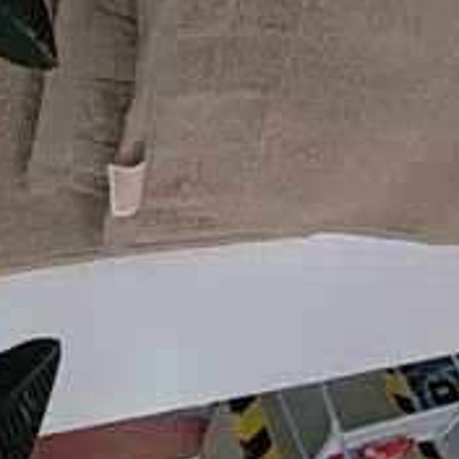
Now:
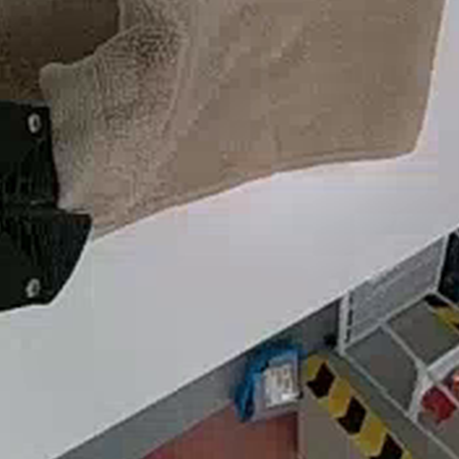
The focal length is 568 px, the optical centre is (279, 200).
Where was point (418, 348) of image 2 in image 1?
[342, 409]
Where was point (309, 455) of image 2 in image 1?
[206, 458]
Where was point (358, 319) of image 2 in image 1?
hidden
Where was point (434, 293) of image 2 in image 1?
hidden
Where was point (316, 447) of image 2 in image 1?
[215, 457]
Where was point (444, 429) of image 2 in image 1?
out of view
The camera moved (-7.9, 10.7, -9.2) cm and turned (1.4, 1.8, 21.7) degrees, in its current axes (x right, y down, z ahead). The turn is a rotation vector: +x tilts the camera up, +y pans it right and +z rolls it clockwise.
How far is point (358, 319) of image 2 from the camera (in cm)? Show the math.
Same point in image 1: hidden, so can't triangulate
Depth ~ 222.6 cm
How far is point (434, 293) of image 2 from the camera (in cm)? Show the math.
Same point in image 1: hidden, so can't triangulate
Depth ~ 250.2 cm
